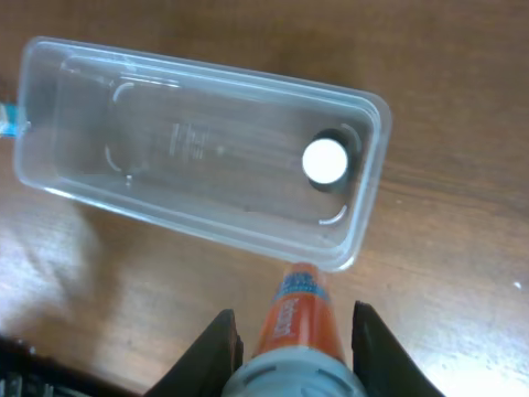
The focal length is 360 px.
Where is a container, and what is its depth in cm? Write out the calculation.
Location: (166, 138)
Opposite edges: (176, 229), (213, 65)
Size in the image = sqrt((213 - 176)^2 + (229 - 65)^2) = 168 px
Physical size ≈ 18.5 cm
Depth = focal length * physical size / size in the image = 360 * 18.5 / 168 = 39.6 cm
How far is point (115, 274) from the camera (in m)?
0.434
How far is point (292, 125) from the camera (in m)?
0.365
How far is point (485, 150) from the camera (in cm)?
32.5
